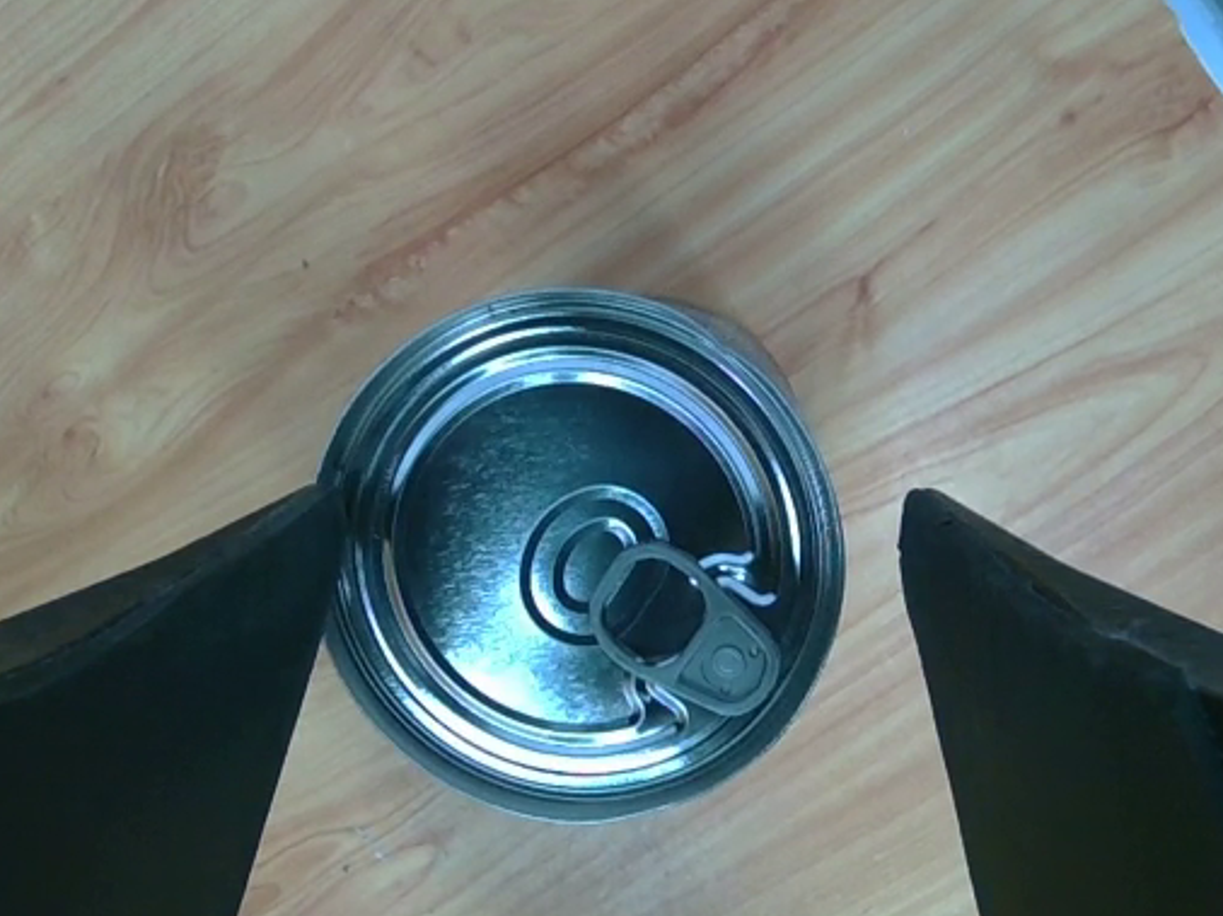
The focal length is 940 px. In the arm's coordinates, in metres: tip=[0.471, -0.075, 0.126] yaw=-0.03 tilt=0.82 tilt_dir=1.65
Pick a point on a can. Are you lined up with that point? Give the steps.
Can: pixel (586, 612)
Where the gripper would land if lowered vertically: (617, 513)
Offset right in the image ≈ -0.003 m
Offset up in the image ≈ -0.014 m
Image right, in the arm's axes = (cos(yaw), sin(yaw)) = (cos(-0.03), sin(-0.03)) = (1.000, -0.030)
Image up, in the arm's axes = (-sin(yaw), cos(yaw)) = (0.030, 1.000)
Move = offset right × image right + offset up × image up = -0.003 × (1.000, -0.030) + (-0.014) × (0.030, 1.000) = (-0.003, -0.014) m
Target = tip + move = (0.471, -0.075) + (-0.003, -0.014) = (0.468, -0.089) m
Length of the move = √((-0.003)² + (-0.014)²) = 0.014 m
Lined up (within 0.02 m)? 0.014 < 0.02, so yes
